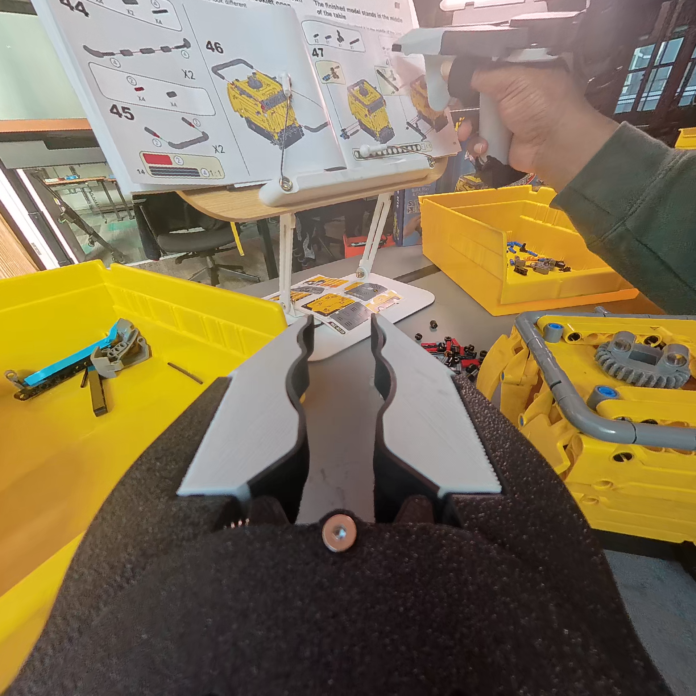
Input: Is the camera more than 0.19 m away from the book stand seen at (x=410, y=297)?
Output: Yes.
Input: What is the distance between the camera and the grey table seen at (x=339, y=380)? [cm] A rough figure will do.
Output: 28 cm.
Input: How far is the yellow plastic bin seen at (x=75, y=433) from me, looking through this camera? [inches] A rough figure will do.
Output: 9 in.
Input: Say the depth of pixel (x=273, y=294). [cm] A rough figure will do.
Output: 47 cm.
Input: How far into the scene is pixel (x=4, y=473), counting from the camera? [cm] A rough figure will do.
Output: 21 cm.
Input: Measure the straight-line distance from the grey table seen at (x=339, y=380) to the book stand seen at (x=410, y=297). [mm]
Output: 192 mm.
